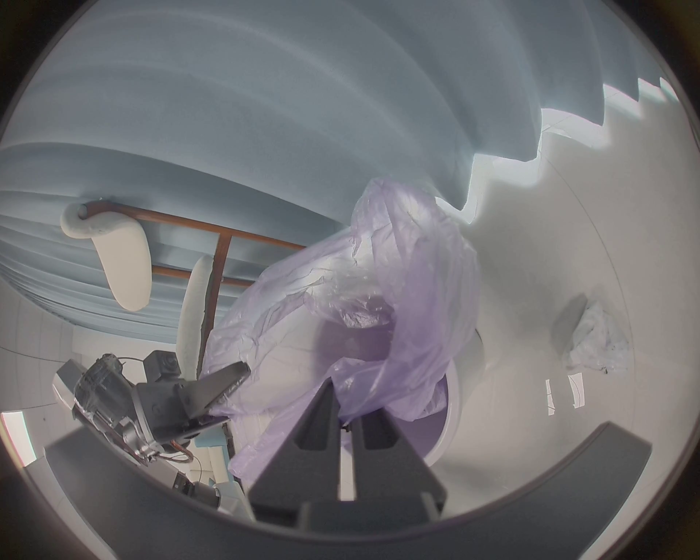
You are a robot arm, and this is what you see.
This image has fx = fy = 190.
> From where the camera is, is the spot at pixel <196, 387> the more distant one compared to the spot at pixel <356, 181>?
No
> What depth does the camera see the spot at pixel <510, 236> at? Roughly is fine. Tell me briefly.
The spot at pixel <510, 236> sits about 280 millimeters away.
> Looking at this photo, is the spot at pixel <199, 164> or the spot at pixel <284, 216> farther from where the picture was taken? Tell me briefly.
The spot at pixel <284, 216>, it's more distant.
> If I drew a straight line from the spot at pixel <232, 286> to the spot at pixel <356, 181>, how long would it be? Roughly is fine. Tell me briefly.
The distance is about 607 millimeters.
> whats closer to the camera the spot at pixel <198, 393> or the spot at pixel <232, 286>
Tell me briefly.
Closer: the spot at pixel <198, 393>
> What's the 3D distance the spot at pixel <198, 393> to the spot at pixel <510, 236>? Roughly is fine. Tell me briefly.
That's roughly 484 millimeters.
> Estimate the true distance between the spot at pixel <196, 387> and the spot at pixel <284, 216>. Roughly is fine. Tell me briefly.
Just about 381 millimeters.
